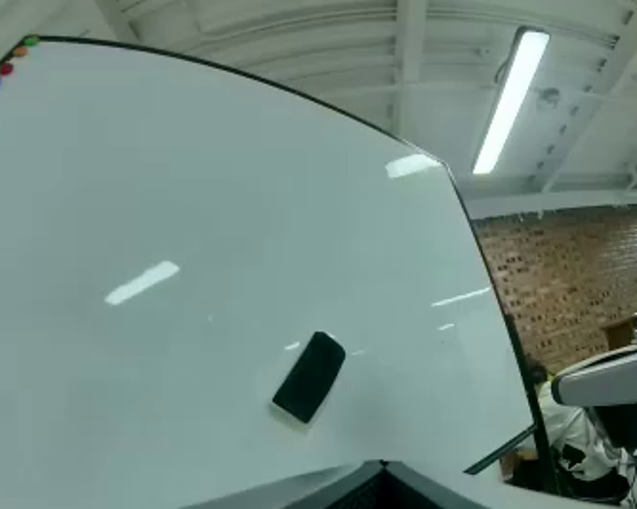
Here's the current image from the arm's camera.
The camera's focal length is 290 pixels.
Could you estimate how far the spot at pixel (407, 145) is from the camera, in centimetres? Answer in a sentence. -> The depth of the spot at pixel (407, 145) is 94.0 centimetres.
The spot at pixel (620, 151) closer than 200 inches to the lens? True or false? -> True
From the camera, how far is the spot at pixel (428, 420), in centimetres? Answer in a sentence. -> From where the picture was taken, the spot at pixel (428, 420) is about 40.2 centimetres away.
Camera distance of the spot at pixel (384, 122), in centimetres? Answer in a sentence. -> In camera coordinates, the spot at pixel (384, 122) has a depth of 276.8 centimetres.
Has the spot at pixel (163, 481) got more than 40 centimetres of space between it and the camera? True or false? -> False
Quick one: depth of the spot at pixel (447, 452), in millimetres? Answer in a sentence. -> The spot at pixel (447, 452) is at a depth of 378 millimetres.
